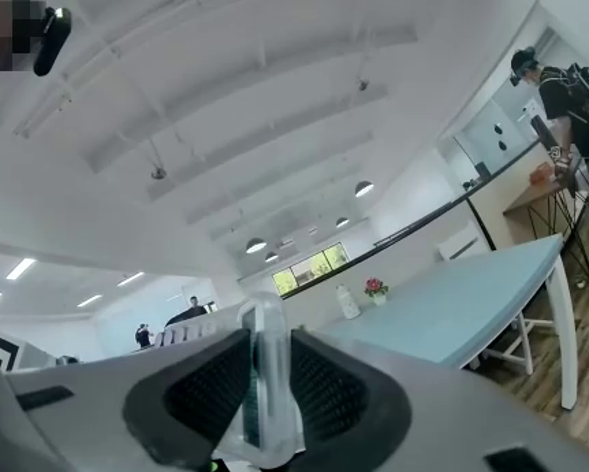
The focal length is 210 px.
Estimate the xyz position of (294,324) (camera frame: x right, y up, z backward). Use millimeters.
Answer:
(6, -504, -1126)

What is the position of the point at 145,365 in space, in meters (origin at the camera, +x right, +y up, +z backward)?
(-0.054, -0.049, -0.058)

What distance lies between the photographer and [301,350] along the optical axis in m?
0.093

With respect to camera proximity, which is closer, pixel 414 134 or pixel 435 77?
pixel 435 77

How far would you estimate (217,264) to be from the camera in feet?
18.266

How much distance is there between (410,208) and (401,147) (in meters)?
1.749

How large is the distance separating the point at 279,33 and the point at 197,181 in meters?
2.790

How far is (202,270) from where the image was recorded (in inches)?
185.74

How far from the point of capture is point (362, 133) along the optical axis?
4.686 meters

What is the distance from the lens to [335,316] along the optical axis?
3.707 ft

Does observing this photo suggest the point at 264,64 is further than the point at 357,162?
No

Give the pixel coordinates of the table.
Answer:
[465,300]

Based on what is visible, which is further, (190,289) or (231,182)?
(190,289)

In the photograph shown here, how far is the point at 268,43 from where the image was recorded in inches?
76.44

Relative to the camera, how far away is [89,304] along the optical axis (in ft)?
13.187

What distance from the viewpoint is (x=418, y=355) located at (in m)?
0.440

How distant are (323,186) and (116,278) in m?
6.092

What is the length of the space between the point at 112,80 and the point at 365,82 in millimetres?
3063
